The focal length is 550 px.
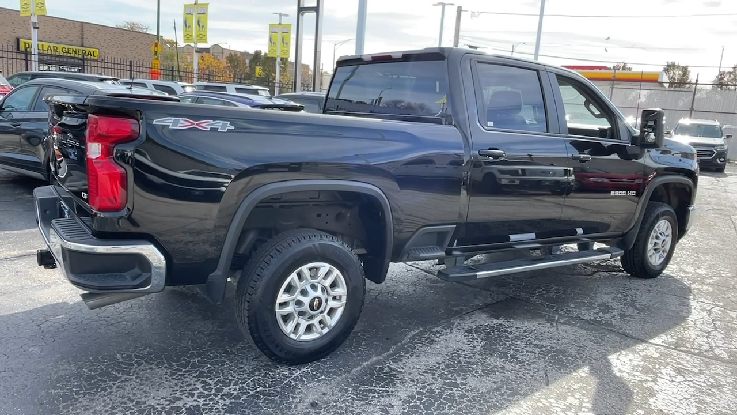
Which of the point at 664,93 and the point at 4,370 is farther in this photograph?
the point at 664,93

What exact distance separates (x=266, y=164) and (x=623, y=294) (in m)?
3.94

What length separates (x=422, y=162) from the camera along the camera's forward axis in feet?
12.1

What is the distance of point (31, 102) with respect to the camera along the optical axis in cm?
788

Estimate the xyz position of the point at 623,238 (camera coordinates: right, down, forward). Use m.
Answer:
(2.58, 0.32, 5.54)

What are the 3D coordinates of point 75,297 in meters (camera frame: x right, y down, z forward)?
(-2.37, 0.72, 4.44)

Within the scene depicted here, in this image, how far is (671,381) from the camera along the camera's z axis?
3.58 m

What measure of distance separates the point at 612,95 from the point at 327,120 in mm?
30426

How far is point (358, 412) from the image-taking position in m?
3.01

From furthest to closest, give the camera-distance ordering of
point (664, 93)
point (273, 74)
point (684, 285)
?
point (273, 74), point (664, 93), point (684, 285)

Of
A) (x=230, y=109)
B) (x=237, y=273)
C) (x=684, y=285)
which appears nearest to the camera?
(x=230, y=109)

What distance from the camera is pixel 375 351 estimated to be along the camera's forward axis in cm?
378

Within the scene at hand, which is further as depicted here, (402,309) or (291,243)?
(402,309)

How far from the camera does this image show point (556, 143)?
4496 mm

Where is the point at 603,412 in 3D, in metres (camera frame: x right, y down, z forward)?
(1.35, 1.17, 3.15)

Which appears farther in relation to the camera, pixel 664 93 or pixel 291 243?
pixel 664 93

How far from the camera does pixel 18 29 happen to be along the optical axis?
37.6 m

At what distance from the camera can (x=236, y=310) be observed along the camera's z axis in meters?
3.37

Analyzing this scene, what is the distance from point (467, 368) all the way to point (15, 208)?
21.1ft

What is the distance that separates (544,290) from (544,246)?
32.1 inches

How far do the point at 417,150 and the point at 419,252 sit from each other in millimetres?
751

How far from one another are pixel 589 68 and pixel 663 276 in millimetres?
41293

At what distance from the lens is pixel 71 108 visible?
10.8 feet
